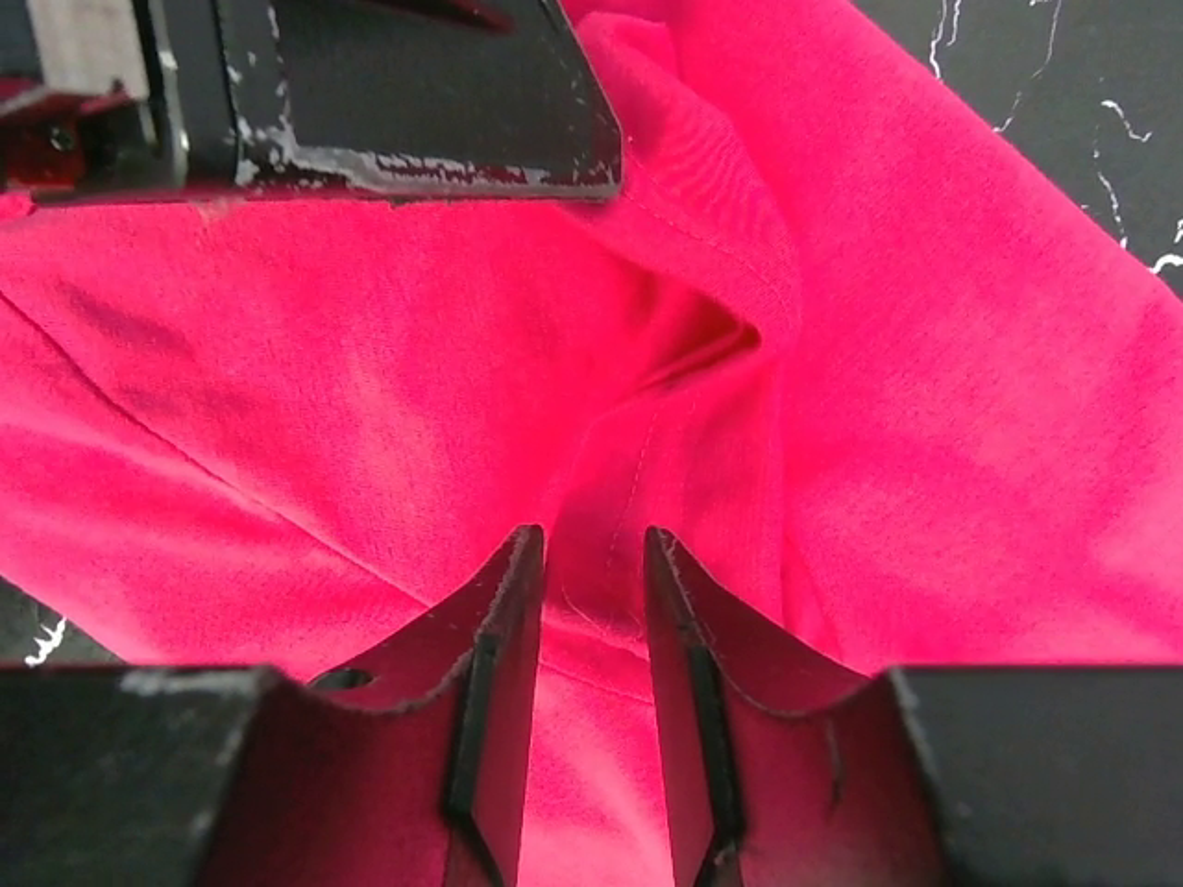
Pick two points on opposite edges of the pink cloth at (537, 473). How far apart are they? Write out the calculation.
True size: about 23.8 cm
Endpoints: (104, 642), (1119, 248)
Size in pixels = sqrt((1119 - 104)^2 + (642 - 248)^2) = 1089 px
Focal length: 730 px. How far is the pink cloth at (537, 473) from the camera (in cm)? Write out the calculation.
Depth = focal length * true size / size in pixels = 730 * 23.8 / 1089 = 16.0 cm
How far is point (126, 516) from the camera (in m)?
0.154
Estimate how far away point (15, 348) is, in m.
0.139
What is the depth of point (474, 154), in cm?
9.9
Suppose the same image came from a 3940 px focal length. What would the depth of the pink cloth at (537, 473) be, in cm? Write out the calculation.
Depth = focal length * true size / size in pixels = 3940 * 23.8 / 1089 = 86.1 cm
